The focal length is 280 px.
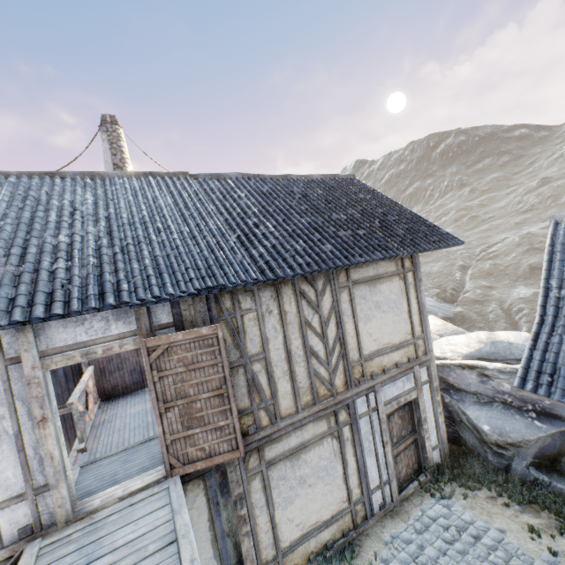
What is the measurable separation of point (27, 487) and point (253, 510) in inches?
136

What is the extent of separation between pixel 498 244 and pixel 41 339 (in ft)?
164

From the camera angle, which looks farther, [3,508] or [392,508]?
[392,508]

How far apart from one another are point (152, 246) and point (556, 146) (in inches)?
3846

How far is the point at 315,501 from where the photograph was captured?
5.71 m

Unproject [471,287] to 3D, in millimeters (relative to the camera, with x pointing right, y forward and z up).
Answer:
(21827, 32562, -560)

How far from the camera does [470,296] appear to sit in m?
30.5

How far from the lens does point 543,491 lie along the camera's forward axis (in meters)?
6.27

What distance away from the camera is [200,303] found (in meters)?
4.81

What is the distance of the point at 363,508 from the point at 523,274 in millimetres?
35960

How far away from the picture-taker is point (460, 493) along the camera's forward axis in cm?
672

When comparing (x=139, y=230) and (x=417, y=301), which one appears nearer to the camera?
(x=139, y=230)

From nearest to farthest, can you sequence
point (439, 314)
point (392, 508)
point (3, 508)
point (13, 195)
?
point (3, 508) < point (13, 195) < point (392, 508) < point (439, 314)

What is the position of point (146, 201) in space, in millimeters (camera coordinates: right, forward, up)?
(-2931, 6070, 1736)

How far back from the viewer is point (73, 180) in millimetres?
6359

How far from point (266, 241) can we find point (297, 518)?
5485mm

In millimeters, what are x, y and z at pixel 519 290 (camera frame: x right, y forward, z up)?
(24411, 29094, -773)

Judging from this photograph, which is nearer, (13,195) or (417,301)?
(13,195)

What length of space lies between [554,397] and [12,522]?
318 inches

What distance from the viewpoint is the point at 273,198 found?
297 inches

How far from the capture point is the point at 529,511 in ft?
19.7

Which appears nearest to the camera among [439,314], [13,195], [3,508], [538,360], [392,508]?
[3,508]

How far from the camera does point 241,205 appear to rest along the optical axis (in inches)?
266
